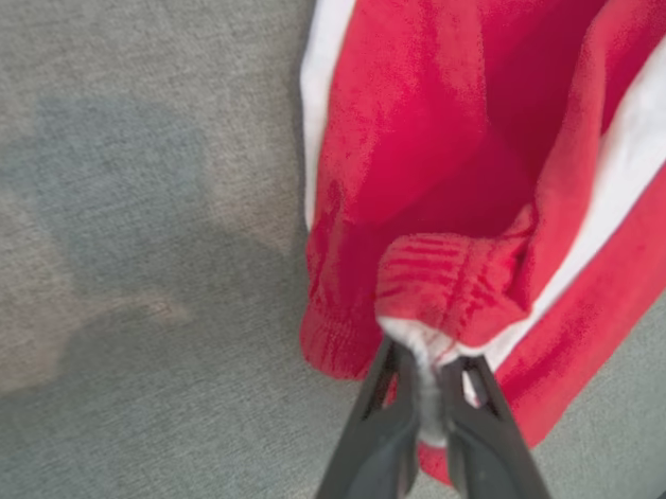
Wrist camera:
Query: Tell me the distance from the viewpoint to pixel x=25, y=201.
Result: 5.9 in
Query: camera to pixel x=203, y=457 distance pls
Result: 6.5 in
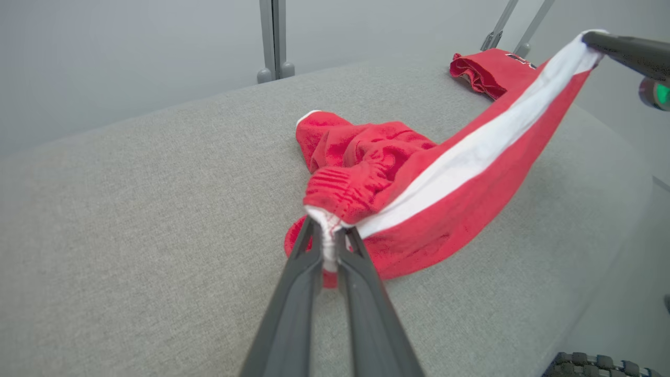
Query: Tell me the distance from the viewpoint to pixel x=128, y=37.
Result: 18.0 in
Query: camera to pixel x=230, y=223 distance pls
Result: 9.5 in
